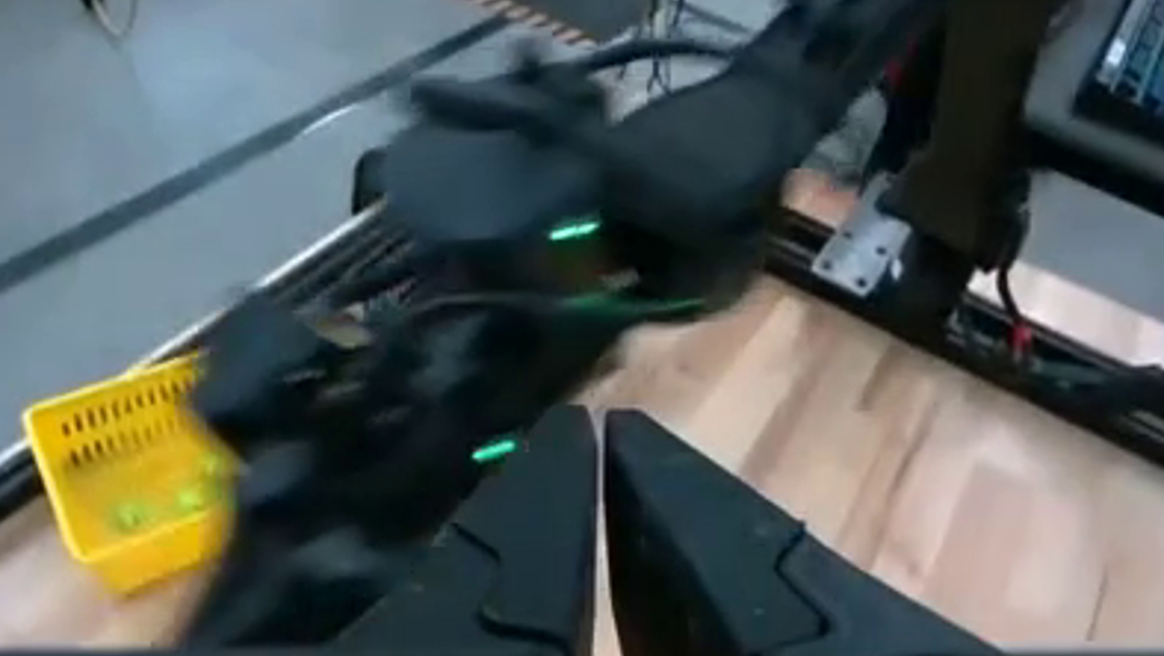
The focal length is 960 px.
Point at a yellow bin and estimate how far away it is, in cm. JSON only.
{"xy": [122, 468], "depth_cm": 56.9}
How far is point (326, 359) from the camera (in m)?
0.28
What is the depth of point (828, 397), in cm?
69.6
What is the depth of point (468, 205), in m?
0.27
